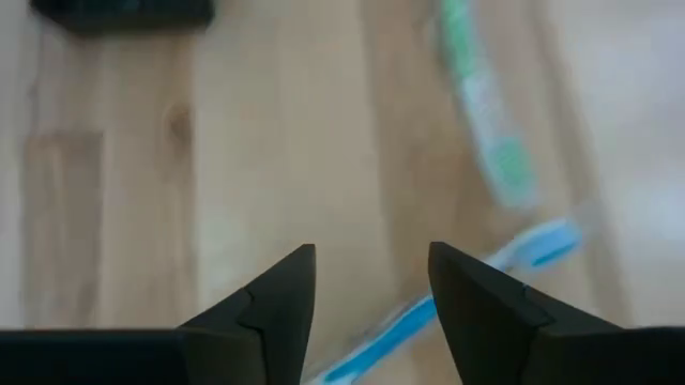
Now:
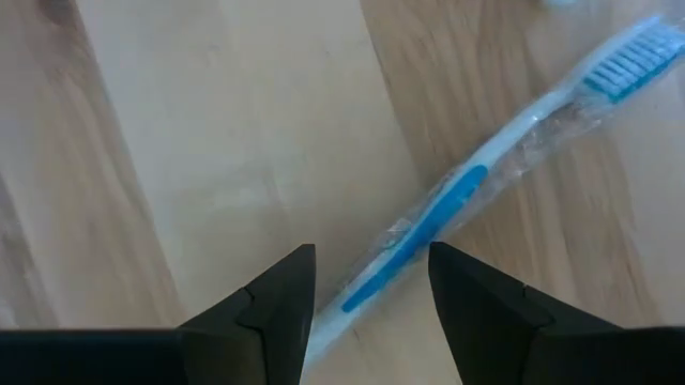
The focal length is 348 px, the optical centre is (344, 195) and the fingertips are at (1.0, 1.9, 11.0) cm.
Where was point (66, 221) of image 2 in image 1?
[135, 279]
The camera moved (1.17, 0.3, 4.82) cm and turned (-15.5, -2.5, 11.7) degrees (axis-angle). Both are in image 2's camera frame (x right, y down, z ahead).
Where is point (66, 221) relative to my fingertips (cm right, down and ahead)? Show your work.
Match in image 1: (135, 279)
Lens distortion: small
Without the rotation = (135, 279) rotated by (15.5, 2.5, -11.7) degrees = (174, 219)
Disparity in x = 174 - 66 = 108 px
Pixels from centre = 174 - 344 = -170 px
Depth = (focal length · move right - pixels from centre · move ahead) / disparity = (348 · 1.17 - (-170) · 4.82) / 108 = (407.16 - (-819.4)) / 108 = 1226.56 / 108 = 11.4 cm
Right of the camera = (x - centre x) · depth / focal length = (66 - 344) · 11.4 / 348 = -9.1 cm
Down from the camera = (y - centre y) · depth / focal length = (221 - 195) · 11.4 / 348 = 0.9 cm
From the fingertips = (right, down, depth) - fingertips = (-9.1, 0.9, 11.4) - (1.0, 1.9, 11.0) = (-10.1, -1.0, 0.4) cm
Would the fingertips close on that exact spot? no
